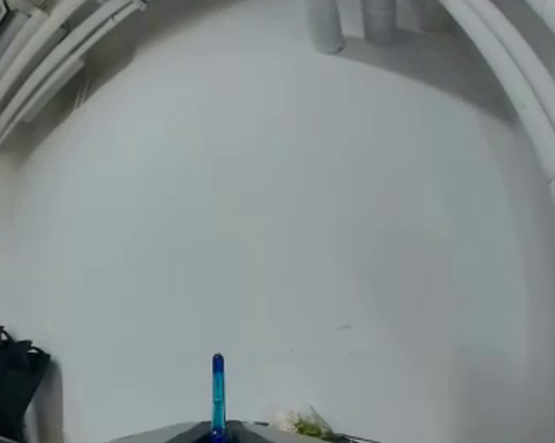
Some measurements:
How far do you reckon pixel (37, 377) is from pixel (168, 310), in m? 1.072 metres
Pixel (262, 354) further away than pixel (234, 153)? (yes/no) No
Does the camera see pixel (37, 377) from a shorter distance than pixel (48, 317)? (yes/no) Yes
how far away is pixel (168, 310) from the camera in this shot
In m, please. 0.832 metres
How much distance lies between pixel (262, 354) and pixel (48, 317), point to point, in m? 1.393 metres
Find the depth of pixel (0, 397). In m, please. 0.685 metres
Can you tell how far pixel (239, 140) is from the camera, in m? 0.996 metres
